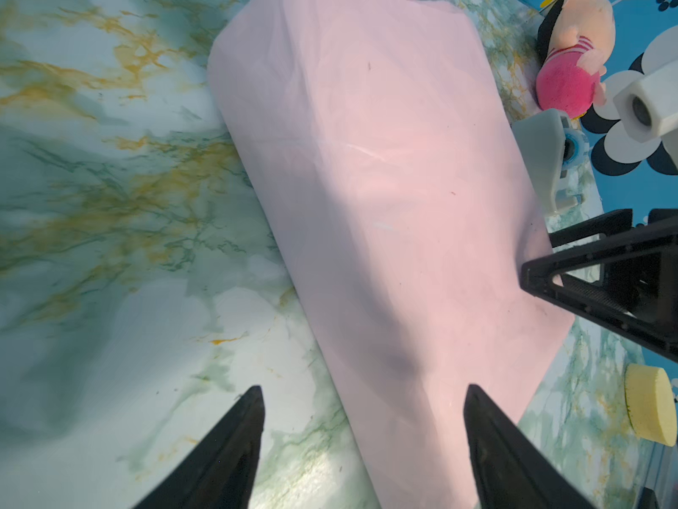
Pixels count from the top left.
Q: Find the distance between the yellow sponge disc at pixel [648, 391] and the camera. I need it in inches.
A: 16.5in
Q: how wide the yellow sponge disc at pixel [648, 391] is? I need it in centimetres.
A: 7.4cm
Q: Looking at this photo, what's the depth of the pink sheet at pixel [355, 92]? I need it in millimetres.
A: 111mm
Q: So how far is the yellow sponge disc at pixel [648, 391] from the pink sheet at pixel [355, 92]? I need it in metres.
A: 0.589m
